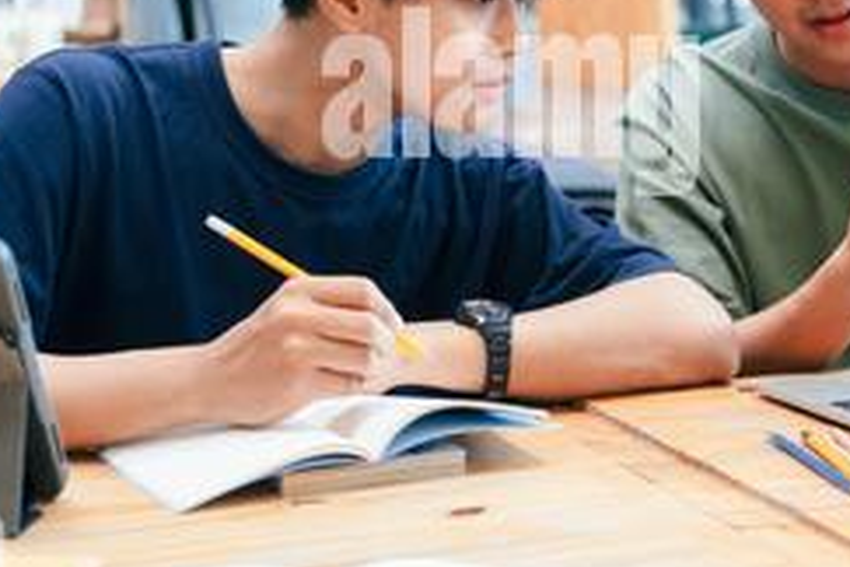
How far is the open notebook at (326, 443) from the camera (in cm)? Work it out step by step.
Edges: (131, 486), (509, 404)
Physical span ≈ 26.7 cm
Apparent span = √((509 − 131)² + (486 − 404)²) = 387 px
Focal length ≈ 1960 px
Depth = focal length × physical span ÷ apparent span = 1960 × 26.7 ÷ 387 = 135.2 cm
